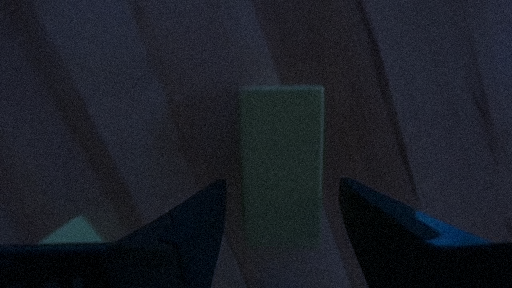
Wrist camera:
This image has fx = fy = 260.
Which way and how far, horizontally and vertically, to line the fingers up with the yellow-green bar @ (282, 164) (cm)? Left 0.3 centimetres, then up 1.7 centimetres
